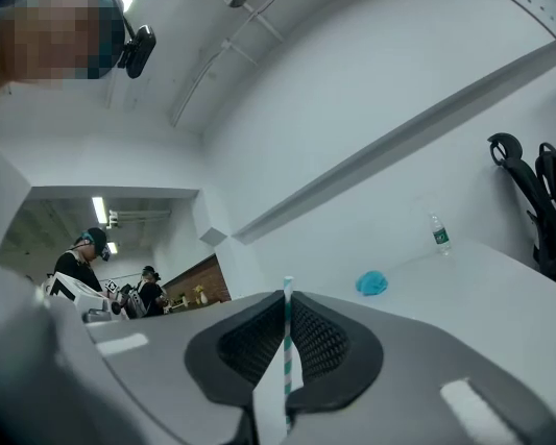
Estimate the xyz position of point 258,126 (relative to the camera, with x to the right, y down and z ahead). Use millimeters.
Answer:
(-206, -938, 1393)

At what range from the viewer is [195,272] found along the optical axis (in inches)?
115.57

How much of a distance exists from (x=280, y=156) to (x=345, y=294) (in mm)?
1127

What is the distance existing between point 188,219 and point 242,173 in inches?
69.99

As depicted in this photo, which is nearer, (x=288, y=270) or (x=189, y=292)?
(x=288, y=270)

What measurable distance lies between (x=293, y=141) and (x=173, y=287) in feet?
16.91

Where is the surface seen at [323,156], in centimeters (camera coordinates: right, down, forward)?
(32.0, -46.4, 102.6)

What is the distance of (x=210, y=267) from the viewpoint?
99.64 inches

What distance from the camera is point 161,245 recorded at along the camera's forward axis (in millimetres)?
4256

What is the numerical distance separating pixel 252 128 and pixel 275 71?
2.148 ft

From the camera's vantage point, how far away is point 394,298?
49.1 centimetres

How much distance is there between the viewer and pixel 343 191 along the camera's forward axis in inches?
43.38

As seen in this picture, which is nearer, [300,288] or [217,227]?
[300,288]

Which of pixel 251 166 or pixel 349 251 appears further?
pixel 251 166

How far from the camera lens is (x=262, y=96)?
4.373 ft

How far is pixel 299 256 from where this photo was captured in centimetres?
139.0

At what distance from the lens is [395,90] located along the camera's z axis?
650 millimetres
